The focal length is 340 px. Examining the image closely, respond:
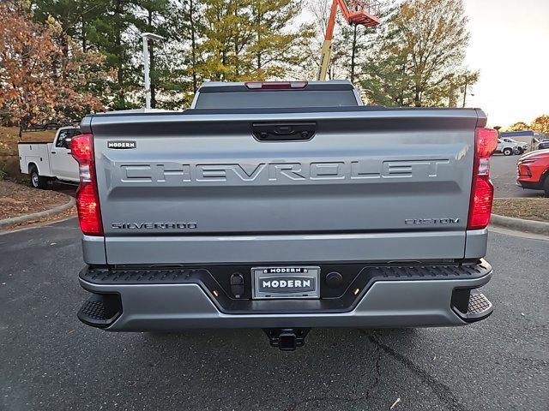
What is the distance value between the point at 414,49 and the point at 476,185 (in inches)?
1238

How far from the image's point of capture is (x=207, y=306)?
6.23ft

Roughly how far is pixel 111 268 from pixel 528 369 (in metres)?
2.93

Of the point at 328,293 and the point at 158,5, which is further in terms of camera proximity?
the point at 158,5

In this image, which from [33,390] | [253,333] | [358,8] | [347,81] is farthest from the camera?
[358,8]

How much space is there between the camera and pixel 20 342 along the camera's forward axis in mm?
2887

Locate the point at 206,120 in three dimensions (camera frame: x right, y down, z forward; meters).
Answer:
(-0.37, -0.46, 1.84)

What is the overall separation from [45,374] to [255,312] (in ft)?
5.71

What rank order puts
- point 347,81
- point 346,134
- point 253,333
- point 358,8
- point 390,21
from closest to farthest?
point 346,134 → point 253,333 → point 347,81 → point 358,8 → point 390,21

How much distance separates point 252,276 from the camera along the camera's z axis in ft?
6.45

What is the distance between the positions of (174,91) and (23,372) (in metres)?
22.1

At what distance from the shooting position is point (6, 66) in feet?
24.7

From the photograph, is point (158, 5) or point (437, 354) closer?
point (437, 354)

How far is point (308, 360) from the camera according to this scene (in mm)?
2551

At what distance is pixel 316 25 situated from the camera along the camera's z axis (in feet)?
76.9

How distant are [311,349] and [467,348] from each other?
1238mm

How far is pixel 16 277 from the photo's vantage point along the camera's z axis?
14.2ft

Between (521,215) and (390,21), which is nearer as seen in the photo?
(521,215)

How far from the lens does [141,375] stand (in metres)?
2.43

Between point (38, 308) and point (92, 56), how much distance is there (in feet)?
30.1

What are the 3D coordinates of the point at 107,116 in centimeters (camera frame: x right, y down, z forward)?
(-92, -49, 188)

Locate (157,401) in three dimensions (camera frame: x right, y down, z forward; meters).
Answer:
(-0.75, 1.25, 2.17)

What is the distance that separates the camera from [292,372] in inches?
95.7
